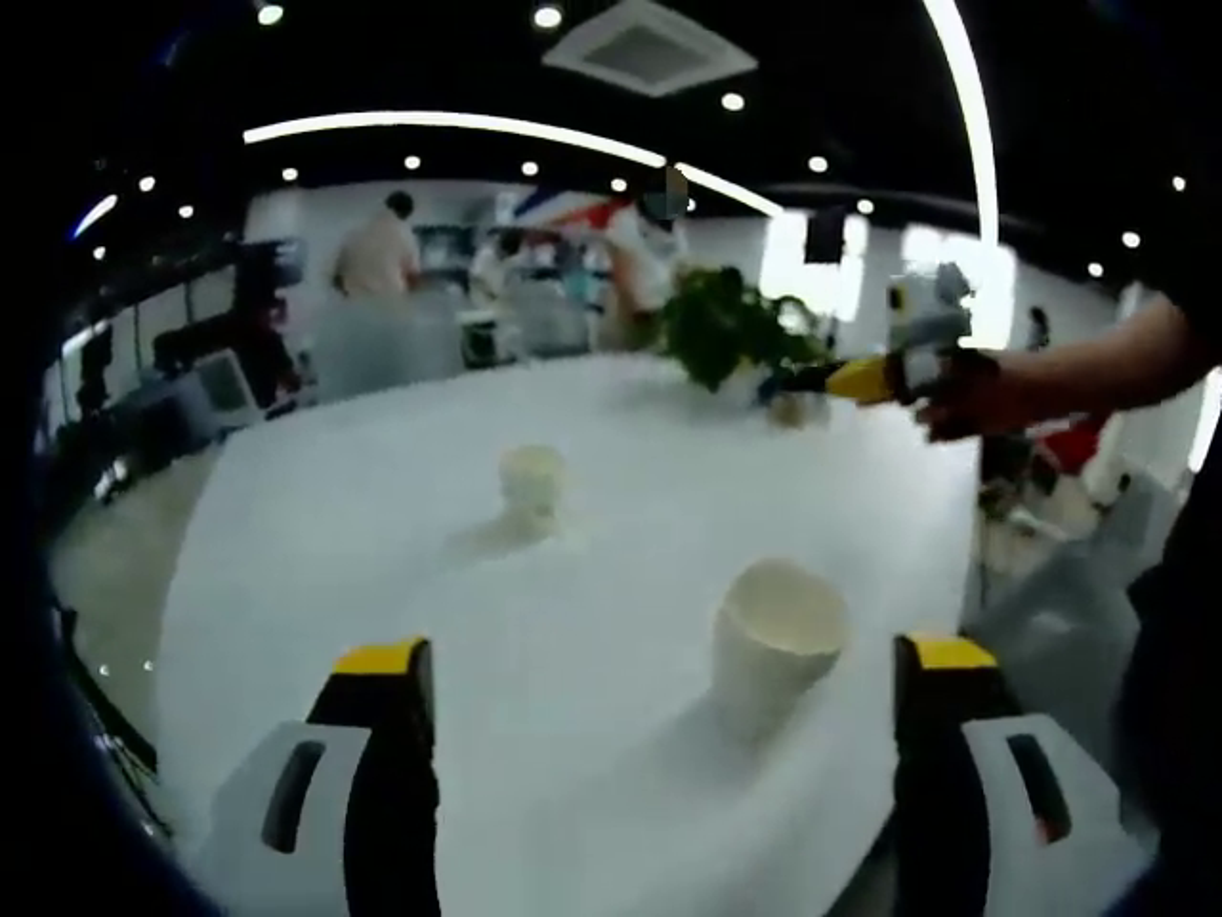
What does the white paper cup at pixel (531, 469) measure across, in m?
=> 0.061 meters
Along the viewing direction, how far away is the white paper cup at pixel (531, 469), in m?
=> 0.390 meters
